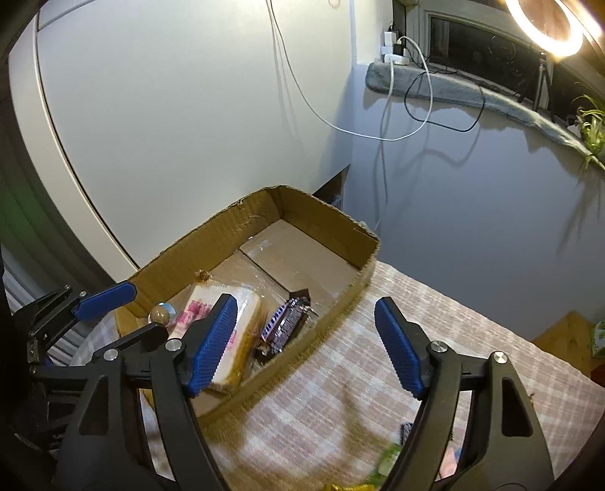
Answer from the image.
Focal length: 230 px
**Between the spot at pixel [472, 77] and the spot at pixel [286, 139], what's the distance in millimetres?**
Best guess: 1123 millimetres.

**Between the spot at pixel [469, 208] and the spot at pixel [230, 172], what's the distance in millimetres?**
Best guess: 587 millimetres.

**Between the spot at pixel [384, 97] and the spot at pixel [338, 432], what's the distance in millimetres?**
Best guess: 652 millimetres.

**Find which of the spot at pixel [469, 208] and the spot at pixel [230, 172] lies farther from the camera.**
It would be the spot at pixel [469, 208].

**Quick one: depth of the spot at pixel [384, 97] in millimetres?**
It's roughly 489 millimetres from the lens.

**How far away from the viewer does the spot at pixel [338, 432] sit in millimetres?**
Its depth is about 151 millimetres.

